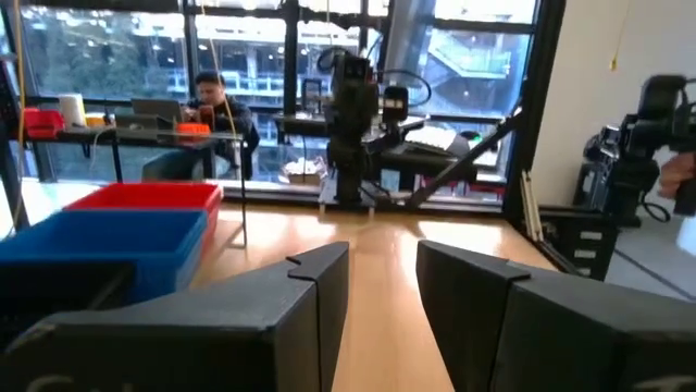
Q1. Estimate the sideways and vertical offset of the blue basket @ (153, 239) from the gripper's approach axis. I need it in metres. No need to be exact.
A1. left: 0.26 m, then down: 0.14 m

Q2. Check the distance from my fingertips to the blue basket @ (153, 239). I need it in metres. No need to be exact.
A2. 0.41 m

